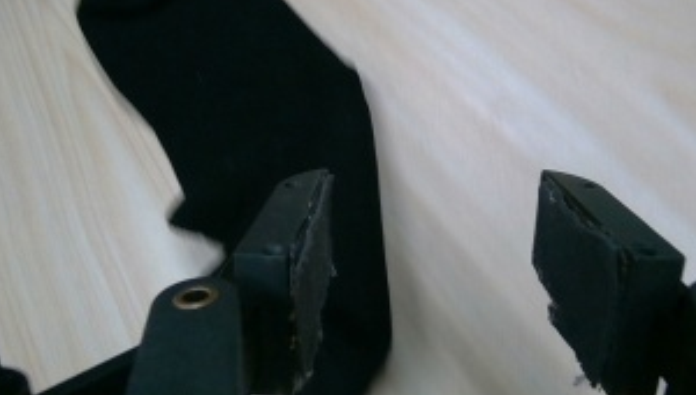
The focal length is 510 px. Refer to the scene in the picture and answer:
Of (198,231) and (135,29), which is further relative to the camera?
(135,29)

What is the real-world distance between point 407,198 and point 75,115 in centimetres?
15.3

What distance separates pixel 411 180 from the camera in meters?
0.178

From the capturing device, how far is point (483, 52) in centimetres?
19.2

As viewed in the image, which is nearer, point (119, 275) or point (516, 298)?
point (516, 298)

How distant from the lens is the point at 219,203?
19.1cm

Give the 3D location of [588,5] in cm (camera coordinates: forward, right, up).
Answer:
(18.9, 9.5, 7.6)

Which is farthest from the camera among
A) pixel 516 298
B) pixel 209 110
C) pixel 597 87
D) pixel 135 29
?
pixel 135 29

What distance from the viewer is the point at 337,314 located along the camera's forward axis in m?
0.164

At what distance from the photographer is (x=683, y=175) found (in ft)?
0.510

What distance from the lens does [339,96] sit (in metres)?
0.197

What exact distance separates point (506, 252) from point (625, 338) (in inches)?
3.67

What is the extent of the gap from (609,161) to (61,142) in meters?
0.218

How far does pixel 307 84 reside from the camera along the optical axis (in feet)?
0.669

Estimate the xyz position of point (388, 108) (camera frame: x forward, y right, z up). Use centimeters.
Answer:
(19.2, 1.6, 3.4)

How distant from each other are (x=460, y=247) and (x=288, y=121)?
0.273 feet

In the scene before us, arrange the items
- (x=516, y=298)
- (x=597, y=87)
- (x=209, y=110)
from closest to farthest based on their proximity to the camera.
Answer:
(x=516, y=298), (x=597, y=87), (x=209, y=110)

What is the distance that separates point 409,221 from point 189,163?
9.1cm

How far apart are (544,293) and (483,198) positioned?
0.037 meters

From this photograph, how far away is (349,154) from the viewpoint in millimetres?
187

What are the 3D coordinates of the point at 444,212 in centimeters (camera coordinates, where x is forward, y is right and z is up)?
(17.0, 3.3, -0.5)

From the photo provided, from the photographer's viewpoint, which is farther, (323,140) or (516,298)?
(323,140)

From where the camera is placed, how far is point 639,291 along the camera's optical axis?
66 millimetres
